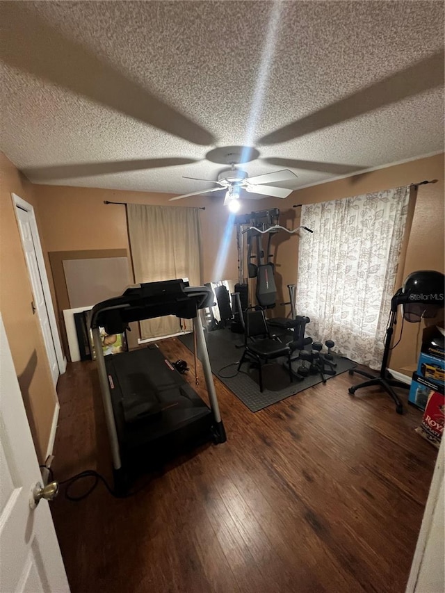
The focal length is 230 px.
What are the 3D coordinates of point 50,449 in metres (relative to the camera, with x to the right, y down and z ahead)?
(-1.40, 1.24, 1.88)

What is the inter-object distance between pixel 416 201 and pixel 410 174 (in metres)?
0.31

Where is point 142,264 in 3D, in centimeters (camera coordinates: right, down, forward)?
(-127, -51, 371)

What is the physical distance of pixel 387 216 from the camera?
2.60 m

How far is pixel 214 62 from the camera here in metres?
1.05

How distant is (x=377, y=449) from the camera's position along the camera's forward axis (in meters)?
1.85

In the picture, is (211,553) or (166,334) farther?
(166,334)

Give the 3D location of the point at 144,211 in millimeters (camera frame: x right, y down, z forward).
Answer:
(-1206, -1308, 3574)

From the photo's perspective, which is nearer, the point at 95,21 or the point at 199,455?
the point at 95,21

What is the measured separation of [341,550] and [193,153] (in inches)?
115

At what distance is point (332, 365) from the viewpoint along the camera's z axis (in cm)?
293

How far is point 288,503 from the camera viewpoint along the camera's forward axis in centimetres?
148

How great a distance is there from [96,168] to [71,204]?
3.37ft

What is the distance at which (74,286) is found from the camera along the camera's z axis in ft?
10.8

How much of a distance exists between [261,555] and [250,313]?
2.28m

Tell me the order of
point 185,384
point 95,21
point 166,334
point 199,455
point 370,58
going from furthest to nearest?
point 166,334 → point 185,384 → point 199,455 → point 370,58 → point 95,21

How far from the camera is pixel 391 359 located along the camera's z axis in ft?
9.09

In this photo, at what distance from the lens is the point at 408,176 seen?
7.97 ft

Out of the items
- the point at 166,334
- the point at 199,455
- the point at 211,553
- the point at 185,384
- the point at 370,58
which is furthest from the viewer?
the point at 166,334

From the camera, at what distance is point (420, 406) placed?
7.36ft

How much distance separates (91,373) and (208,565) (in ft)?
8.19

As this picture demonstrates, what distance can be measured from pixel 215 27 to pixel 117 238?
3068 millimetres

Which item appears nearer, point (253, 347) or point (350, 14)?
point (350, 14)
